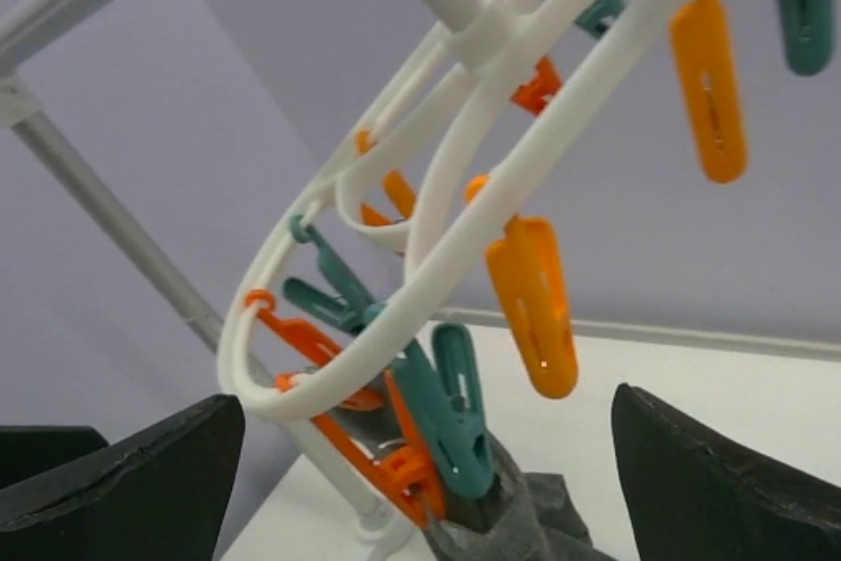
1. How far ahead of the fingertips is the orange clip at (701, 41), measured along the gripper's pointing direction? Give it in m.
Still 0.098 m.
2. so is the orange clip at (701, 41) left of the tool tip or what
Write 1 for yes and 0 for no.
0
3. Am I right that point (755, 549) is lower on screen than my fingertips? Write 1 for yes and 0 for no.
1.
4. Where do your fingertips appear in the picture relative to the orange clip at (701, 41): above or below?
The fingertips appear below the orange clip at (701, 41) in the picture.
